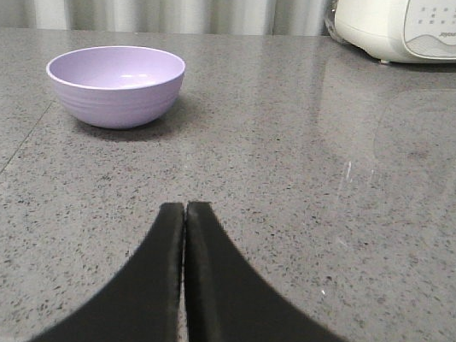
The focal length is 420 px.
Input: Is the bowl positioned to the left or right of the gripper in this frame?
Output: Left, I think.
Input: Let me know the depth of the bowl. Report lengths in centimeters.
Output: 35.4 cm.
